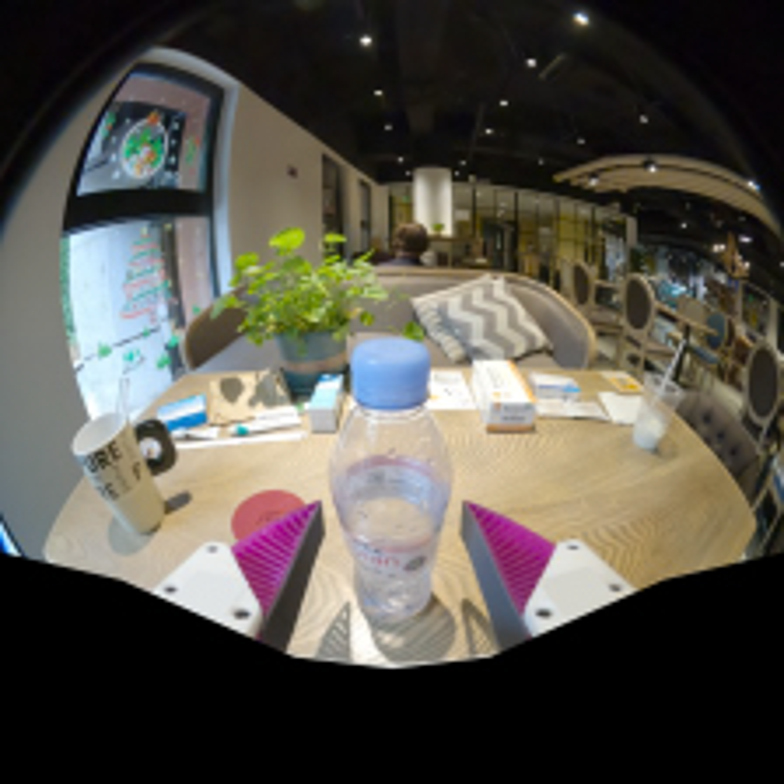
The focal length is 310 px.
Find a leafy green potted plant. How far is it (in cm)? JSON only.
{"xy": [292, 299], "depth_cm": 47.5}
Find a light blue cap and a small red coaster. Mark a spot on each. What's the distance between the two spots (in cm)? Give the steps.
Light blue cap: pixel (386, 372), depth: about 11.4 cm
Small red coaster: pixel (260, 509), depth: about 30.5 cm
Difference in the image plane: about 20.5 cm
Depth difference = 30.5 - 11.4 = 19.1 cm
Straight-line distance = sqrt(difference in the image plane^2 + depth difference^2) = sqrt(20.5^2 + 19.1^2) = 28.0 cm
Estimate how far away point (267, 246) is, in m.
2.01
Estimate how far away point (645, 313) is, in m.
1.71
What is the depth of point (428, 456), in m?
0.12
